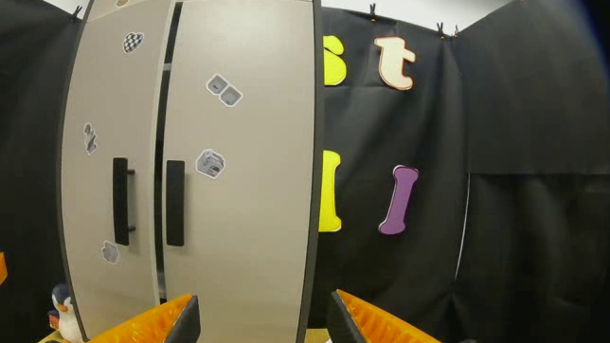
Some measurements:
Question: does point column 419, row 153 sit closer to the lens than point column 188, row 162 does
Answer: no

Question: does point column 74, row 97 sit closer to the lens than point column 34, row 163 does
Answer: yes

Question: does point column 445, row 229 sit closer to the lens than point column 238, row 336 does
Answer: no

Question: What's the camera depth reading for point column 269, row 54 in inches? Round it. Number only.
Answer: 16

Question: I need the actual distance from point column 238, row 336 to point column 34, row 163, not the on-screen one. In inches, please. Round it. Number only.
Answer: 41

